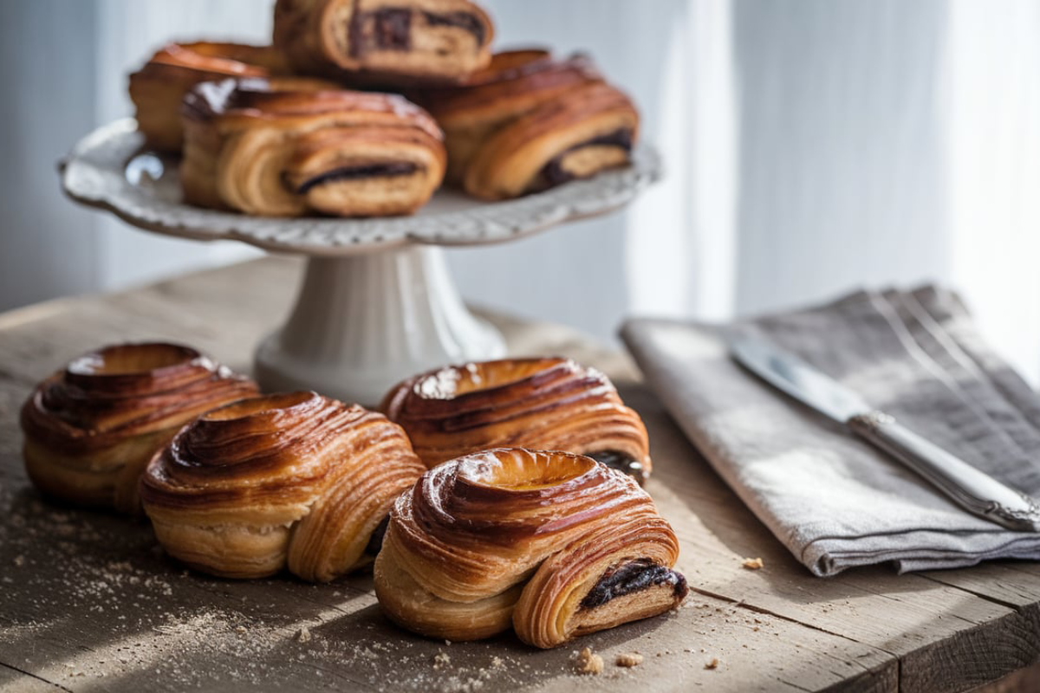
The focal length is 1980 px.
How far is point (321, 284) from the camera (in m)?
0.843
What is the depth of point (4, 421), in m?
0.814
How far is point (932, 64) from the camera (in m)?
1.024
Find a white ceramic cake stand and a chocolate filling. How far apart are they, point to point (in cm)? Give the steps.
White ceramic cake stand: pixel (348, 264), depth: about 83.6 cm
Chocolate filling: pixel (400, 28), depth: about 79.5 cm
Difference in the image plane: about 9.6 cm
Depth difference = 83.6 - 79.5 = 4.1 cm
Distance = sqrt(difference in the image plane^2 + depth difference^2) = sqrt(9.6^2 + 4.1^2) = 10.4 cm
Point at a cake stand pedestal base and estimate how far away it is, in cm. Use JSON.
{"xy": [373, 327], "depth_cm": 83.1}
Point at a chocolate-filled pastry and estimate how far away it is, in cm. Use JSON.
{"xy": [524, 551], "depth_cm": 62.9}
